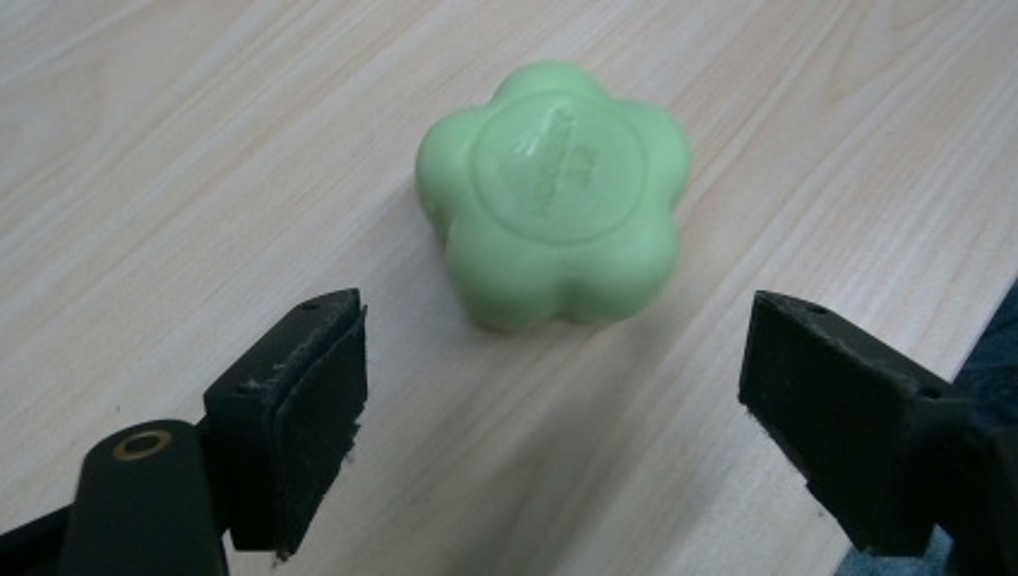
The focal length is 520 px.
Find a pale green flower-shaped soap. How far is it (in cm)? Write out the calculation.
Location: (553, 169)
Edges: (423, 204), (686, 183)
Size in pixels = sqrt((686 - 423)^2 + (204 - 183)^2) = 264 px
Actual size ≈ 6.1 cm
Distance from the camera = focal length * actual size / size in pixels = 520 * 6.1 / 264 = 12.0 cm
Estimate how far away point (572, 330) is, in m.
0.138
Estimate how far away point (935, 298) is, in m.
0.141
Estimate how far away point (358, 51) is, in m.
0.167
